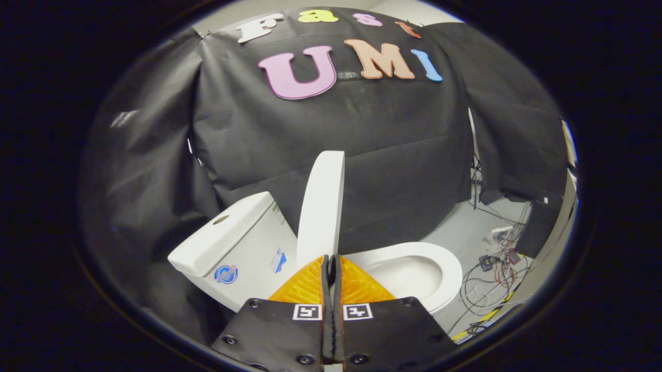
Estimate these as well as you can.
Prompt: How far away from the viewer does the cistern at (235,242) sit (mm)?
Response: about 253 millimeters

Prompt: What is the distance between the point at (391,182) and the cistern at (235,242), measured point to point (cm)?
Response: about 67 centimeters

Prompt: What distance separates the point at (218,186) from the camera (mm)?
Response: about 565 millimeters

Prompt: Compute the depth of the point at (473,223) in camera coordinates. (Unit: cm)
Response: about 85 centimeters

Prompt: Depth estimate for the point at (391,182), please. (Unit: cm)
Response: about 74 centimeters

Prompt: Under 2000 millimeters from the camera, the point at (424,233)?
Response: yes

